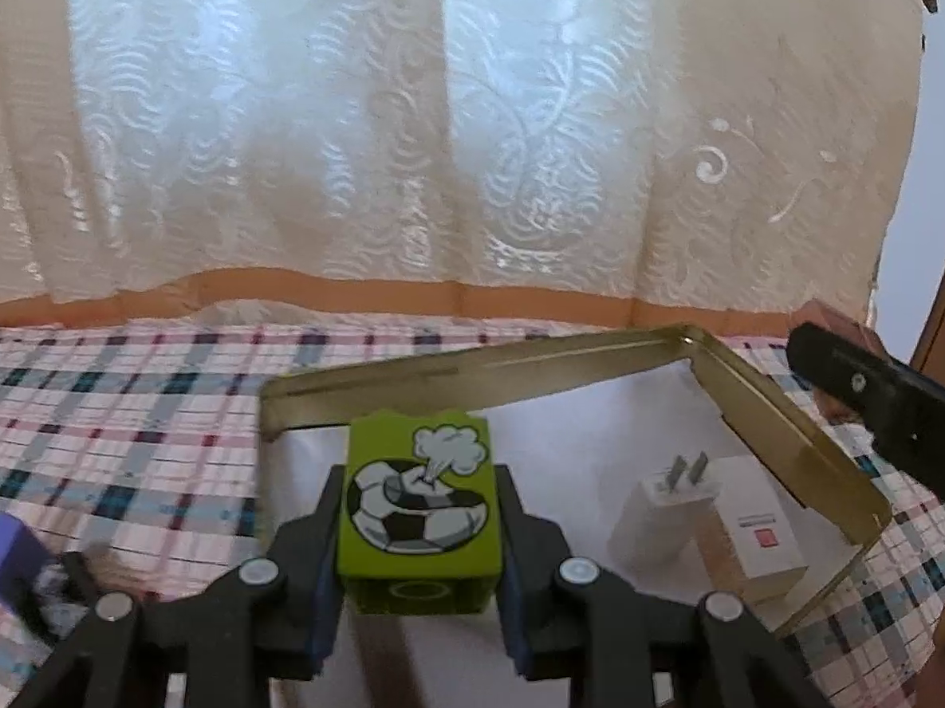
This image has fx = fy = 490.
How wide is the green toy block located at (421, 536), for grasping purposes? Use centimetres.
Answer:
3.1 centimetres
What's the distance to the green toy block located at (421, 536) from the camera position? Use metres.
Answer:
0.088 metres
